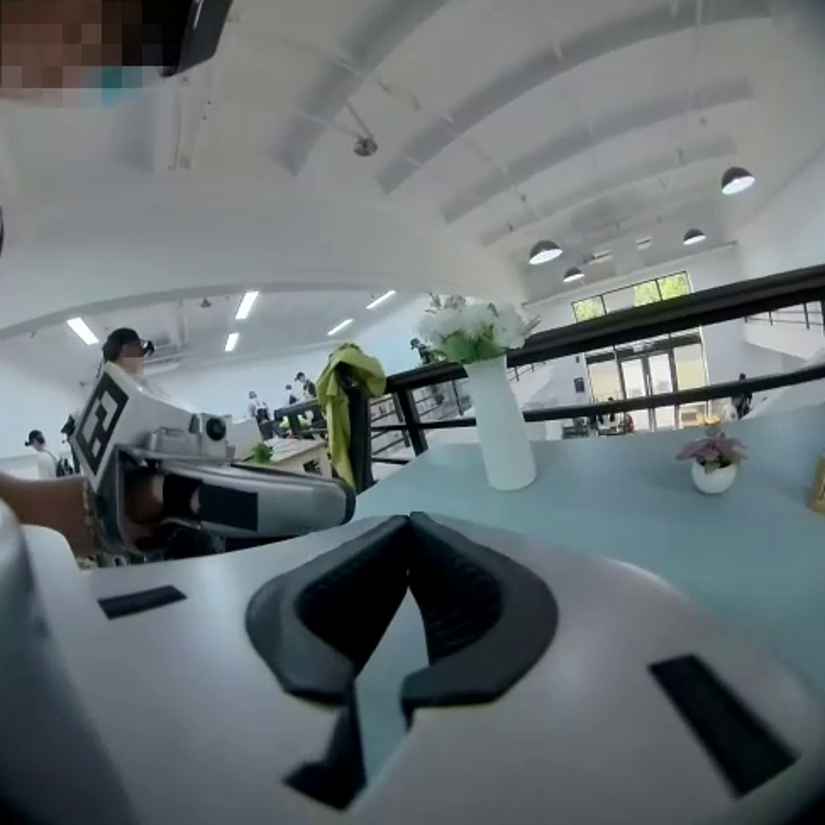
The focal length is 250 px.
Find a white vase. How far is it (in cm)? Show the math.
Pixel: (503, 419)
Edges: (476, 430), (522, 420)
Apparent size = √((522 − 476)² + (430 − 420)²) = 47 px
Physical size ≈ 8.3 cm
Depth = focal length × physical size / apparent size = 250 × 8.3 / 47 = 44.1 cm
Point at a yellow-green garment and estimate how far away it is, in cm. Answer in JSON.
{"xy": [337, 412], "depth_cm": 95.8}
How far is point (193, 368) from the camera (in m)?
3.941
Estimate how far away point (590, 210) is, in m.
3.631
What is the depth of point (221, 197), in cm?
176.3
